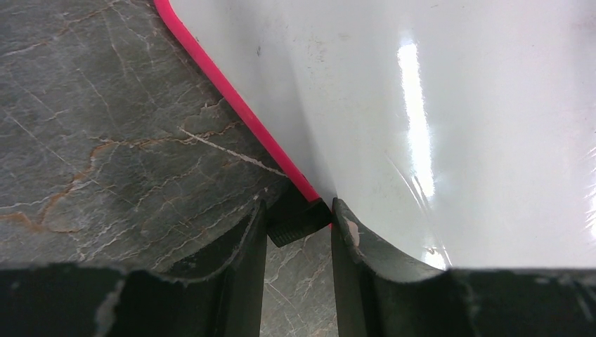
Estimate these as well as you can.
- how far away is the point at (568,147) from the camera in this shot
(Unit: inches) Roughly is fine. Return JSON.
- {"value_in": 8}
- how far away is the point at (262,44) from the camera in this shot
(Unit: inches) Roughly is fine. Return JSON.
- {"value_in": 5}
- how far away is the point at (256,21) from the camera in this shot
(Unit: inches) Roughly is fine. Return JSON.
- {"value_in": 5}
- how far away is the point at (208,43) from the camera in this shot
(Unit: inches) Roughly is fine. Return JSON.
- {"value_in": 5}
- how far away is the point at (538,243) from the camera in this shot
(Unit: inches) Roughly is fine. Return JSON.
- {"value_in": 8}
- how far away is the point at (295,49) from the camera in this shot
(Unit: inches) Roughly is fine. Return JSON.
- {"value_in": 5}
